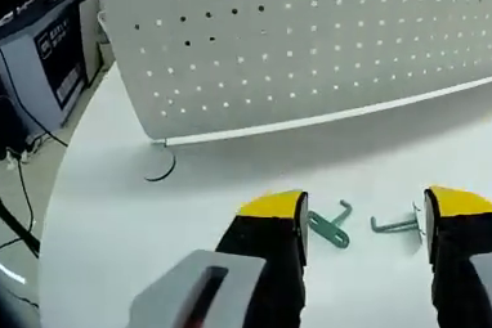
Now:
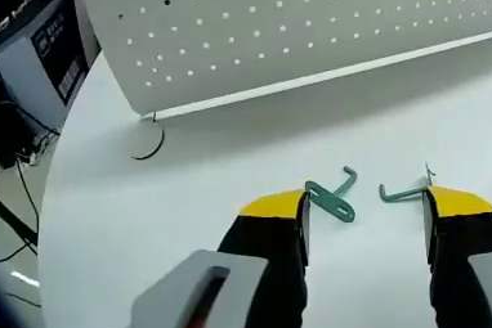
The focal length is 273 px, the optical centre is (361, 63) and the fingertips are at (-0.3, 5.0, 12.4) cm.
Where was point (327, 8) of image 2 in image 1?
[332, 58]
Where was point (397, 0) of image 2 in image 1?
[395, 52]
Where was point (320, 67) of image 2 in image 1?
[322, 110]
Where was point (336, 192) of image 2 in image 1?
[333, 221]
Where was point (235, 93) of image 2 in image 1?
[243, 128]
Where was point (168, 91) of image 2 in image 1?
[181, 122]
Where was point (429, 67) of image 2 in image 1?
[422, 112]
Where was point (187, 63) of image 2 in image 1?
[202, 99]
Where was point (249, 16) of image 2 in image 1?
[261, 62]
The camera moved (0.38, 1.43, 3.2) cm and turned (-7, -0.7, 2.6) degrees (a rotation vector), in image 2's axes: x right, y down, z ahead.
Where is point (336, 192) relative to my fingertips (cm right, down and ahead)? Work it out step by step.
Match in image 1: (333, 221)
Lens distortion: too large to triangulate
Depth by eye ≈ 19.2 cm
Right of the camera ≈ -1.9 cm
Down from the camera ≈ 9.8 cm
From the fingertips = (right, down, depth) - fingertips = (-1.9, 9.8, 19.2) - (-0.3, 5.0, 12.4) = (-1.6, 4.8, 6.8) cm
Would the fingertips close on that exact spot? no
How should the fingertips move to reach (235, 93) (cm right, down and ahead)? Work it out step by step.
Match in image 1: (243, 128)
Lens distortion: large, but it has little effect on this depth
Corrected for the turn = (243, 128) rotated by (7, 0.7, -2.6) degrees = (252, 98)
Parallax in x = 252 - 235 = 17 px
Pixels from centre = 252 - 361 = -109 px
Depth = (focal length · move right - pixels from centre · move ahead) / parallax = (273 · 0.38 - (-109) · 3.2) / 17 = (103.74 - (-348.8)) / 17 = 452.54 / 17 = 26.6 cm
Right of the camera ≈ -13.4 cm
Down from the camera ≈ 3.1 cm
From the fingertips = (right, down, depth) - fingertips = (-13.4, 3.1, 26.6) - (-0.3, 5.0, 12.4) = (-13.1, -1.9, 14.2) cm
Would the fingertips close on that exact spot? no
